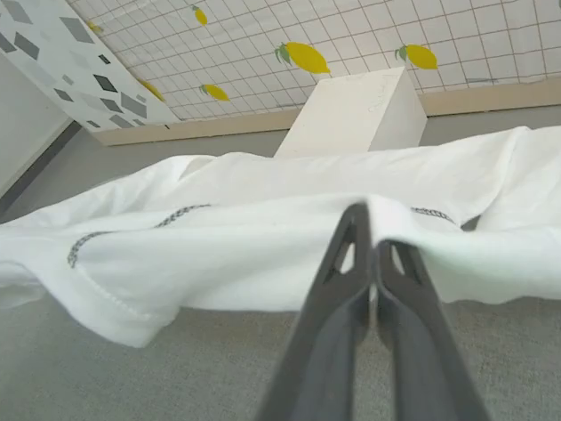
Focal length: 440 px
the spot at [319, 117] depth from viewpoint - 89 cm
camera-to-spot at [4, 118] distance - 195 cm
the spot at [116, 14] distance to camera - 112 cm
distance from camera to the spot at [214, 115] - 131 cm
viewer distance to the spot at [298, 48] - 94 cm
